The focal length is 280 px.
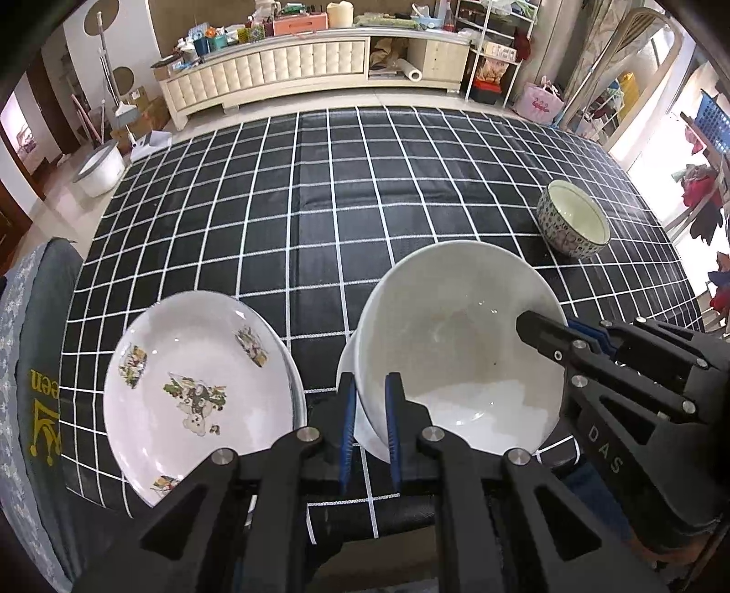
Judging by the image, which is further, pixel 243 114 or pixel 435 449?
pixel 243 114

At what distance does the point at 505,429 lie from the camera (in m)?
0.123

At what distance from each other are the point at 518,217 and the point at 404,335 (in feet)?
0.824

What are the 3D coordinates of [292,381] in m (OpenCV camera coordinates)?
(-0.048, 0.047, 0.165)

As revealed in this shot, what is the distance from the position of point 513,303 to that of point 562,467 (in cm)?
18.2

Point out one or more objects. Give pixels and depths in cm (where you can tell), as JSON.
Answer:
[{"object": "large plain white bowl", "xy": [456, 347], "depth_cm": 14.7}, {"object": "cream sideboard", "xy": [274, 64]}, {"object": "grey cushioned seat", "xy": [32, 365]}, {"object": "small patterned bowl", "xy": [573, 224]}, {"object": "white grid", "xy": [320, 205], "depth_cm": 27.8}]

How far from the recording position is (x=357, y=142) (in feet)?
1.089

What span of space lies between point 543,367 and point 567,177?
1.362 ft

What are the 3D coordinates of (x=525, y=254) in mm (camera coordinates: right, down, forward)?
(171, -56, 268)

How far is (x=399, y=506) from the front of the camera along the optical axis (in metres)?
0.167

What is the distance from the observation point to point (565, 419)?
0.073 metres

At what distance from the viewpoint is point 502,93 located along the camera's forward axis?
1193 millimetres

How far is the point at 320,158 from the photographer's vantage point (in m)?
0.314

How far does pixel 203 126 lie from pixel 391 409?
5.362 ft

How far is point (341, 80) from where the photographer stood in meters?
1.101

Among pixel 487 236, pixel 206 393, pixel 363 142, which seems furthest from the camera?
pixel 363 142

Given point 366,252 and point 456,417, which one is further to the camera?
point 366,252

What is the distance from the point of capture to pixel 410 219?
276 mm
